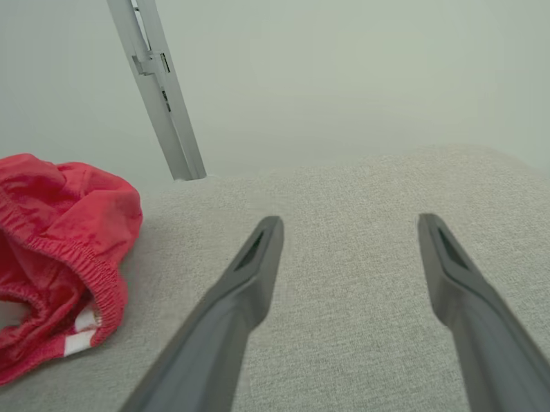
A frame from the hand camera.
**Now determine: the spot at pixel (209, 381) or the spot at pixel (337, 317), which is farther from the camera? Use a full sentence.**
Of the spot at pixel (209, 381) and the spot at pixel (337, 317), the one sitting further away is the spot at pixel (337, 317).

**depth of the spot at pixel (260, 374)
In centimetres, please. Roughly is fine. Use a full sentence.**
From the lens, the spot at pixel (260, 374) is about 22 cm away.

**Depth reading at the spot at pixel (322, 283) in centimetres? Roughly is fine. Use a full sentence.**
The spot at pixel (322, 283) appears at a camera distance of 27 cm.

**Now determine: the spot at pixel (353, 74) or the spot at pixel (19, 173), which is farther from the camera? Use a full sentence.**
Of the two, the spot at pixel (353, 74) and the spot at pixel (19, 173), the farther is the spot at pixel (353, 74).

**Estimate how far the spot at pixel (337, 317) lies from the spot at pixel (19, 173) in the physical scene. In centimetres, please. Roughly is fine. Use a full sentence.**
The 3D distance between the spot at pixel (19, 173) and the spot at pixel (337, 317) comes to 23 cm.

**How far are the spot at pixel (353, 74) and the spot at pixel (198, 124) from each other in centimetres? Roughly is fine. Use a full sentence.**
The distance of the spot at pixel (353, 74) from the spot at pixel (198, 124) is about 35 cm.

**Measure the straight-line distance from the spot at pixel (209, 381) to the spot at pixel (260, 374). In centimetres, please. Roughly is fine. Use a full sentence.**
A string stretched from the spot at pixel (209, 381) to the spot at pixel (260, 374) would measure 17 cm.

